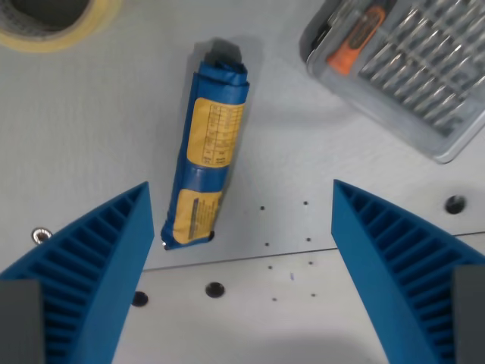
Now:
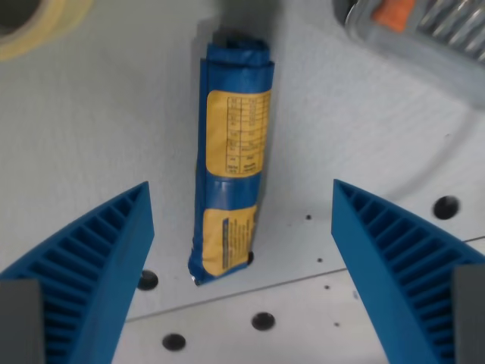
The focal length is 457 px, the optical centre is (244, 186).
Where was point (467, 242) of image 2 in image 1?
hidden
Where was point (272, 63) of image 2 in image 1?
[248, 84]
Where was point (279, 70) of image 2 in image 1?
[253, 89]
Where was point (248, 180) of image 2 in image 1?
[217, 171]
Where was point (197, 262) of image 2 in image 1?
[168, 231]
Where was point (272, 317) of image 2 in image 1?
[223, 287]
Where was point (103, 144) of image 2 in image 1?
[106, 126]
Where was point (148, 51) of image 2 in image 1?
[154, 60]
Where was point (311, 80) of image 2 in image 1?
[277, 100]
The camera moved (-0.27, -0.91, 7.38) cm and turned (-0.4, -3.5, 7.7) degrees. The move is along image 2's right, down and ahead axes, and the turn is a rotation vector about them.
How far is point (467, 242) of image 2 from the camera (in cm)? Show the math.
Match in image 1: hidden, so can't triangulate
Estimated depth ≈ 32.0 cm
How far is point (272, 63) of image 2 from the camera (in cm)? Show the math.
Match in image 1: (248, 84)
Lens distortion: small
With the camera's turn undone = (248, 84) rotated by (0.4, 3.5, -7.7) degrees = (262, 79)
Parallax in y = 79 - 63 = 16 px
Pixels from centre = 79 - 186 = -107 px
Depth = (focal length · move down - pixels from centre · move ahead) / parallax = (457 · (-0.91) - (-107) · 7.38) / 16 = (-415.87 - (-789.66)) / 16 = 373.79 / 16 = 23.4 cm
